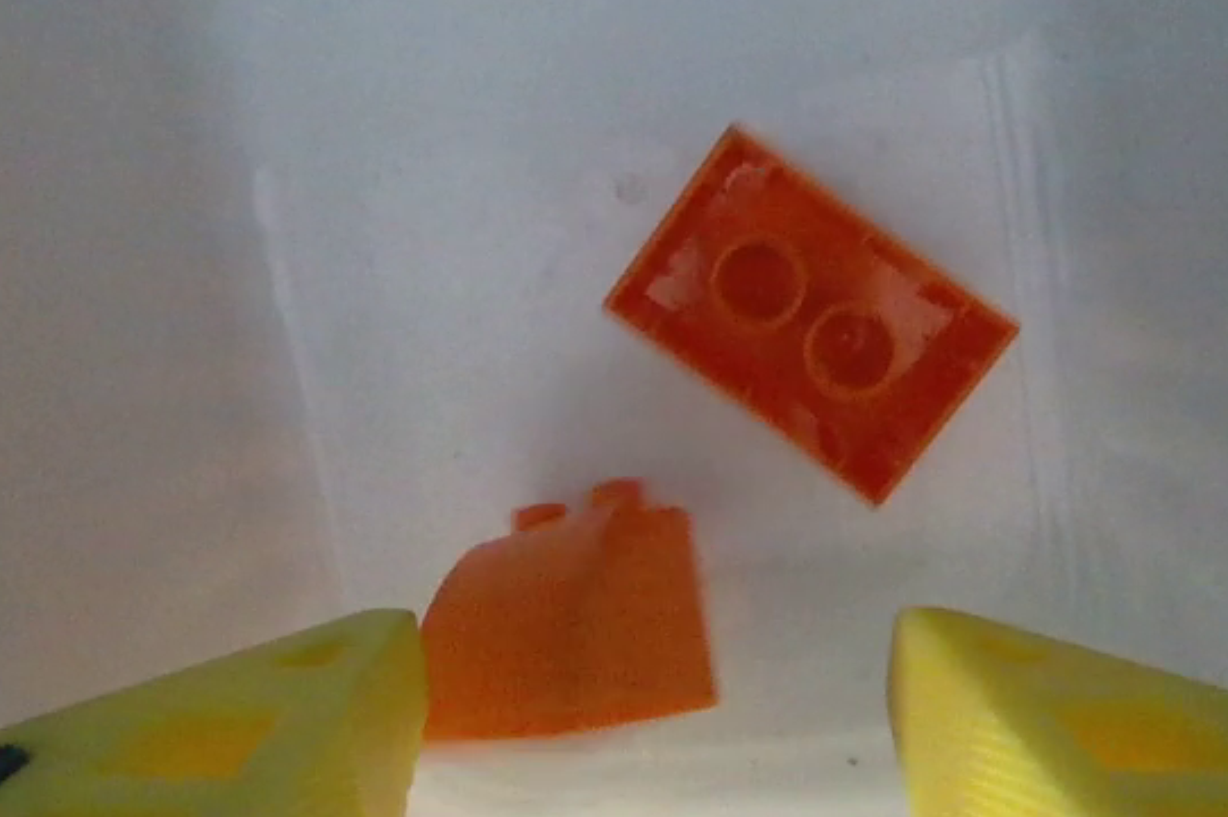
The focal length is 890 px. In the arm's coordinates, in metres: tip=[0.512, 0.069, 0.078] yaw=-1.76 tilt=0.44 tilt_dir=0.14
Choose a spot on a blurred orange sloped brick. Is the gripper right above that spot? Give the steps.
Blurred orange sloped brick: pixel (570, 627)
Where the gripper would land: (697, 535)
Error right in the picture ~ -0.015 m
Error up in the picture ~ -0.007 m
Picture right, in the arm's axes = (cos(yaw), sin(yaw)) = (cos(-1.76), sin(-1.76)) = (-0.188, -0.982)
Picture up, in the arm's axes = (-sin(yaw), cos(yaw)) = (0.982, -0.188)
Move = error right * picture right + error up * picture up = -0.015 * (-0.188, -0.982) + (-0.007) * (0.982, -0.188) = (-0.004, 0.016) m
Target = tip + move = (0.512, 0.069) + (-0.004, 0.016) = (0.508, 0.085) m
Length of the move = sqrt((-0.004)**2 + 0.016**2) = 0.016 m
Lined up (within 0.02 m)? 0.016 < 0.02, so yes
